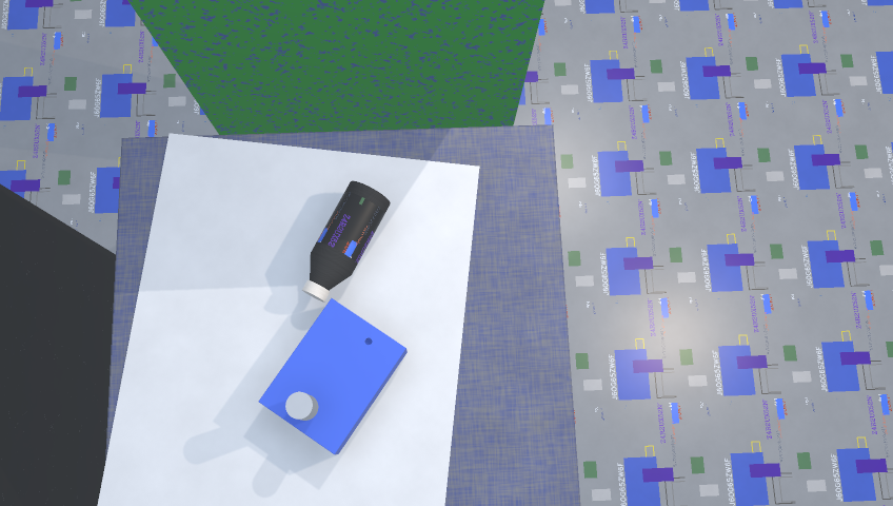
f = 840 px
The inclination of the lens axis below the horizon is 77°.
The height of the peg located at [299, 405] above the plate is 0.046m.
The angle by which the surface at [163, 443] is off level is 0°.
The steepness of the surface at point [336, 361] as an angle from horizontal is 0°.
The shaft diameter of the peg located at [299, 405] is 0.029m.
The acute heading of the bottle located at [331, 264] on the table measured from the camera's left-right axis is 63°.
